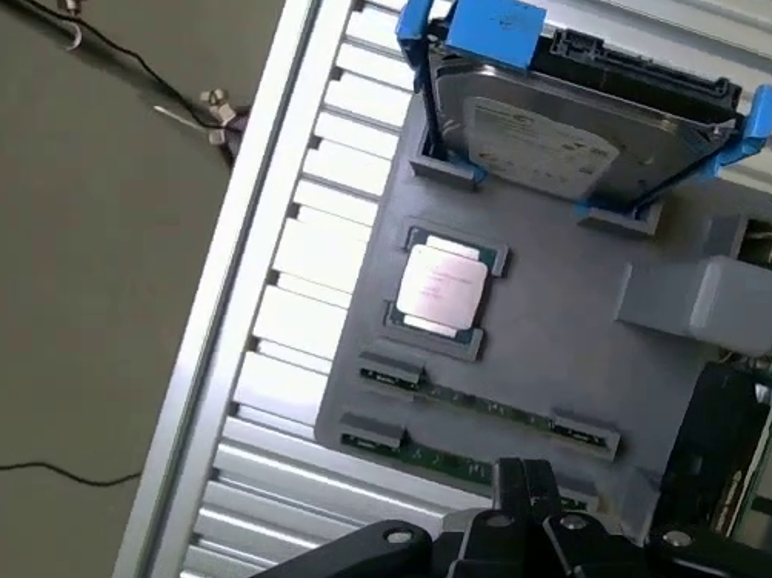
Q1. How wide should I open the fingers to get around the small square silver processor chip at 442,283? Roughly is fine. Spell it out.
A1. Four centimetres

